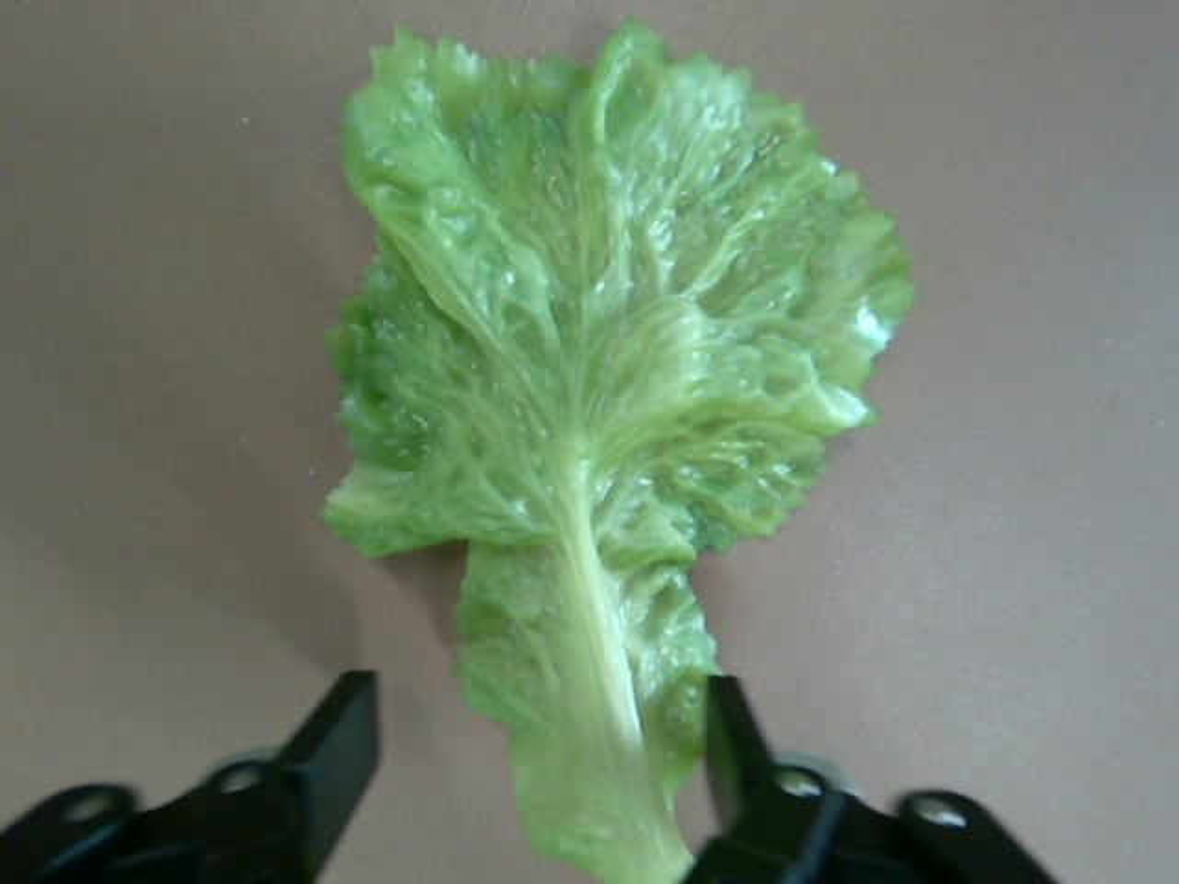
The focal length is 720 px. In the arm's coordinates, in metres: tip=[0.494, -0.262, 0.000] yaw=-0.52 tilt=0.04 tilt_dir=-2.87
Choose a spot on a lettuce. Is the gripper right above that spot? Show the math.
Lettuce: pixel (623, 308)
Spot straight below the gripper: (547, 704)
Offset right in the picture ≈ 0.017 m
Offset up in the picture ≈ 0.088 m
Picture right, in the arm's axes = (cos(yaw), sin(yaw)) = (cos(-0.52), sin(-0.52)) = (0.868, -0.497)
Picture up, in the arm's axes = (-sin(yaw), cos(yaw)) = (0.497, 0.868)
Move = offset right × picture right + offset up × picture up = 0.017 × (0.868, -0.497) + 0.088 × (0.497, 0.868) = (0.058, 0.068) m
New position = tip + move = (0.494, -0.262) + (0.058, 0.068) = (0.552, -0.194) m
Distance to move = √(0.058² + 0.068²) = 0.089 m
Lined up (within 0.02 m)? 0.089 ≥ 0.02, so no
